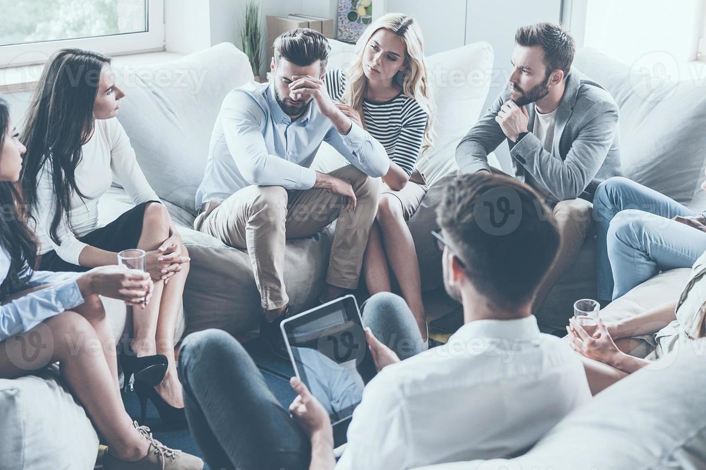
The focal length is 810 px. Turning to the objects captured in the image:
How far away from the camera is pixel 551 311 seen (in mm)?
2684

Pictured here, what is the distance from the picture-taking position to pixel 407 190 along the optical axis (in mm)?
2806

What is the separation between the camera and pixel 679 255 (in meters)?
2.36

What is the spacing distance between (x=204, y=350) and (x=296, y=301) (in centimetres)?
119

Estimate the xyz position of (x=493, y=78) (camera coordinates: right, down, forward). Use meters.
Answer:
(0.69, -0.77, 3.97)

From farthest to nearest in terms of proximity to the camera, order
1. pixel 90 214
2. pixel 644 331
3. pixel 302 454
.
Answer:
pixel 90 214, pixel 644 331, pixel 302 454

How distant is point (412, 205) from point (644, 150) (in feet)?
2.78

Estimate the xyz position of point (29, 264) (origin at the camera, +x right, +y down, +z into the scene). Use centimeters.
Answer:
(-75, 7, 192)

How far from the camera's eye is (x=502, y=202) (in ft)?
3.83

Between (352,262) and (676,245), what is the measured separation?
0.98 meters

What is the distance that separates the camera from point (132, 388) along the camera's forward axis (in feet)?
7.74

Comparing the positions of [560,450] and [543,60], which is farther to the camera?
[543,60]

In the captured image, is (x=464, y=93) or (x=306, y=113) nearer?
(x=306, y=113)

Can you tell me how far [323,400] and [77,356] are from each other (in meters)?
0.61

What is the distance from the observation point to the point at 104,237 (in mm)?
2289

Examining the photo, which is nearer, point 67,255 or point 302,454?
point 302,454

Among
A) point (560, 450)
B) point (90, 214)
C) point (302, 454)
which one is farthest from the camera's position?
point (90, 214)

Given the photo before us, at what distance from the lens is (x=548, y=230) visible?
1132 mm

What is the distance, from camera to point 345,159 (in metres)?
2.96

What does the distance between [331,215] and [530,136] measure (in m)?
0.69

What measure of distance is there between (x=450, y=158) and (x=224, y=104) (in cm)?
92

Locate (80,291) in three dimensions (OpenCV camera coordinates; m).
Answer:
(-0.59, 0.12, 1.79)

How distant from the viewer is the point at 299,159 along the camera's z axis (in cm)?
273
